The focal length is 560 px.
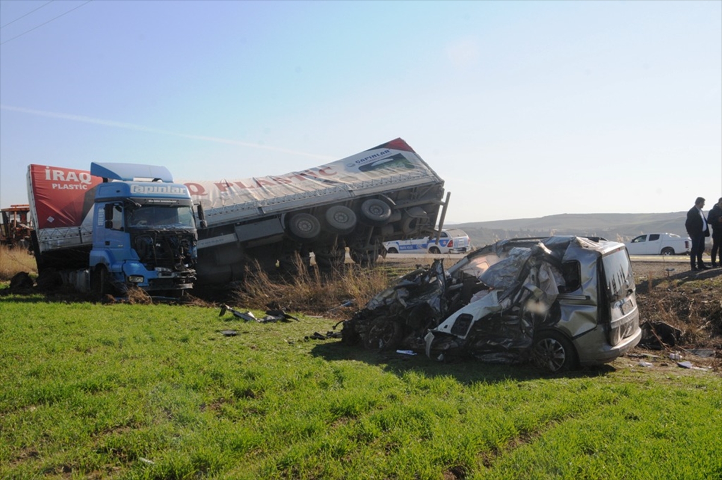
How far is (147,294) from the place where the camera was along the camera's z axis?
13.3 meters

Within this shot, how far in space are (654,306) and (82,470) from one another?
990cm

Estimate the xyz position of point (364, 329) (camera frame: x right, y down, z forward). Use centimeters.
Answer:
(5, 129, 804)

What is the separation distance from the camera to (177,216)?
14094 mm

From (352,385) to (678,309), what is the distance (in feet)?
24.9

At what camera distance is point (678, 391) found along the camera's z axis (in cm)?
558

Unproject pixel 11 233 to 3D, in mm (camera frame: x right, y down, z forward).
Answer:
(-16920, -320, 26984)

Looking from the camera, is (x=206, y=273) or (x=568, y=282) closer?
(x=568, y=282)

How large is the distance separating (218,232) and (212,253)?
2.13 ft

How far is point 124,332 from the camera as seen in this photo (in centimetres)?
828

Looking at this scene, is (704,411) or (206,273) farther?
(206,273)

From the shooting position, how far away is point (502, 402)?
509 centimetres

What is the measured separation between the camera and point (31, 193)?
1523cm

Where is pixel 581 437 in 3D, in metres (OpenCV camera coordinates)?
(1.65, 1.48, 4.18)

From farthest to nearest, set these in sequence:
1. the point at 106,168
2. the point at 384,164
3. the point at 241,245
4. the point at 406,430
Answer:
the point at 384,164 > the point at 241,245 > the point at 106,168 > the point at 406,430

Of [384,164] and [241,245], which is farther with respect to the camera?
[384,164]

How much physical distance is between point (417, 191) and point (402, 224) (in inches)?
52.6

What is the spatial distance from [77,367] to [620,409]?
5549 mm

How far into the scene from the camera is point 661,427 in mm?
4426

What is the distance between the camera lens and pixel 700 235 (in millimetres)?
12805

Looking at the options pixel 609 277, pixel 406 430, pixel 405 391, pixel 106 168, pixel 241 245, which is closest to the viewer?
pixel 406 430

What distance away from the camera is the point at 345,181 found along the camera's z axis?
18844 millimetres

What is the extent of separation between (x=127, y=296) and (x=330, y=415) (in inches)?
383
